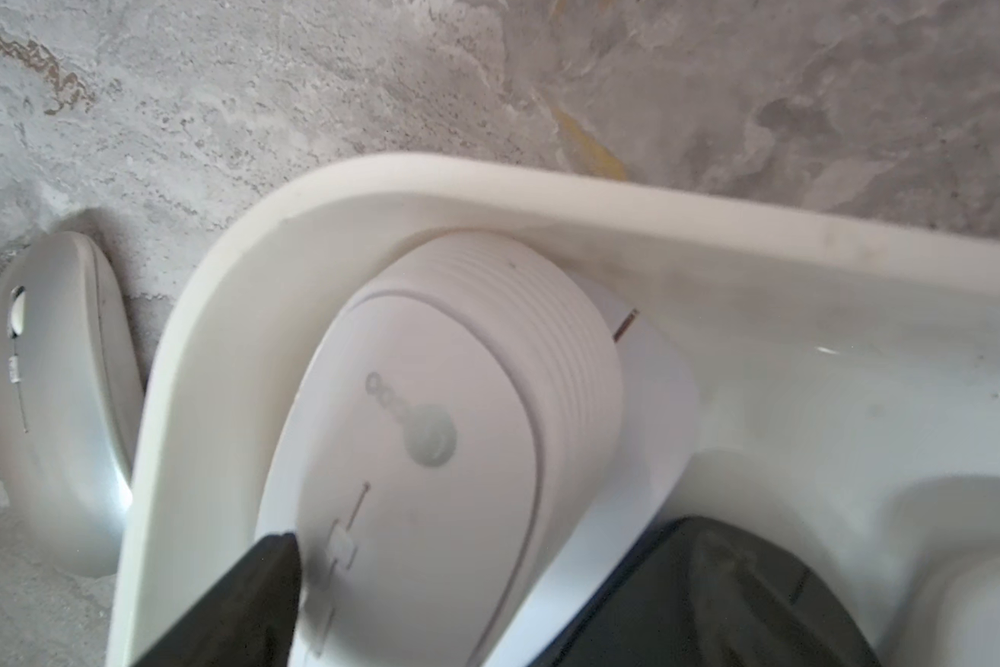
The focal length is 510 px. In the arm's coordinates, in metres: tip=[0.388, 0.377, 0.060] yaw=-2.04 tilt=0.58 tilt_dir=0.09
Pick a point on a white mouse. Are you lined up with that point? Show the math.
White mouse: pixel (440, 452)
Where the gripper would land: (497, 561)
Gap right in the picture ≈ -0.005 m
Gap up in the picture ≈ 0.022 m
Picture right, in the arm's axes = (cos(yaw), sin(yaw)) = (cos(-2.04), sin(-2.04)) = (-0.452, -0.892)
Picture up, in the arm's axes = (-sin(yaw), cos(yaw)) = (0.892, -0.452)
Move = gap right × picture right + gap up × picture up = -0.005 × (-0.452, -0.892) + 0.022 × (0.892, -0.452) = (0.022, -0.005) m
Goal = tip + move = (0.388, 0.377) + (0.022, -0.005) = (0.410, 0.372) m
Length of the move = √(0.022² + (-0.005)²) = 0.023 m
Lined up (within 0.02 m)? 0.023 ≥ 0.02, so no
